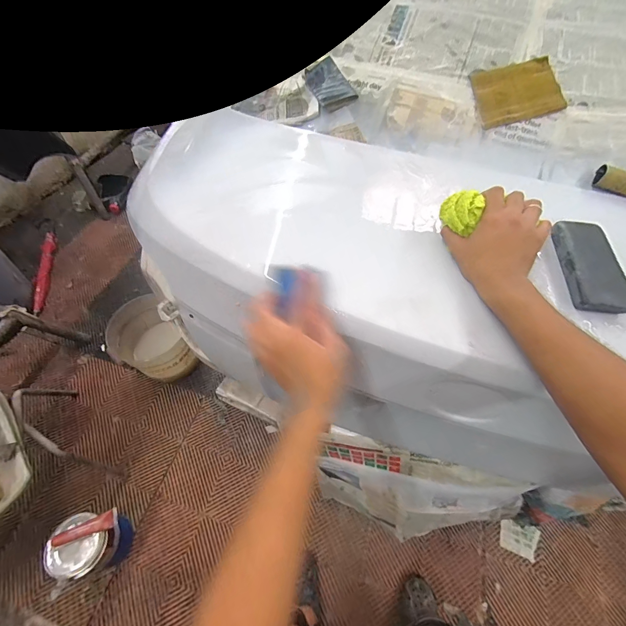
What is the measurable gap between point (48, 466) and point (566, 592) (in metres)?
1.868

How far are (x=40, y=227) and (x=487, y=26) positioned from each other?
2209 mm

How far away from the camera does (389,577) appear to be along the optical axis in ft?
3.513

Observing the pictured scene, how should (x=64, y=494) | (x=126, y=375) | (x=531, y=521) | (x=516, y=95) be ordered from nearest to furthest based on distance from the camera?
1. (x=516, y=95)
2. (x=531, y=521)
3. (x=64, y=494)
4. (x=126, y=375)

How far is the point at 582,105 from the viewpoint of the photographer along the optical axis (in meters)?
0.535

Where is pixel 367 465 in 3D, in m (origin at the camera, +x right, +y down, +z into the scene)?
(0.136, 0.385, 0.783)

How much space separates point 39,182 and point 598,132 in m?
2.558

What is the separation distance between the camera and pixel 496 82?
0.543 metres

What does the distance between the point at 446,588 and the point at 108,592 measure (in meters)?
1.115

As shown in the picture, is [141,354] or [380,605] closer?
[380,605]

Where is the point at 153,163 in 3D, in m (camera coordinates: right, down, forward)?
(-0.283, -0.265, 0.553)

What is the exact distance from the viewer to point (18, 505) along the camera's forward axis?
43.90 inches

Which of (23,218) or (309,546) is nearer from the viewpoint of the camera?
(309,546)

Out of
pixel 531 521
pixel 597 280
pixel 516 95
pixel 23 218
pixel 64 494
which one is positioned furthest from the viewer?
pixel 23 218

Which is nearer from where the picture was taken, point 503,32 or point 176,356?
point 503,32

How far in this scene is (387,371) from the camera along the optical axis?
42.2 centimetres

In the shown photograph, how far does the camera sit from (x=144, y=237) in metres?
0.521

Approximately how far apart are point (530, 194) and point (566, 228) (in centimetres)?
13.6

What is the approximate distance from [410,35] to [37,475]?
1735 millimetres

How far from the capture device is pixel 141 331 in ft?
4.397

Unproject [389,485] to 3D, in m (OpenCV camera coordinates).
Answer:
(0.192, 0.433, 0.782)

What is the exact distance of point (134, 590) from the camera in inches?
40.25

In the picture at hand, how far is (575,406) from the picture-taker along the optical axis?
27.9 cm
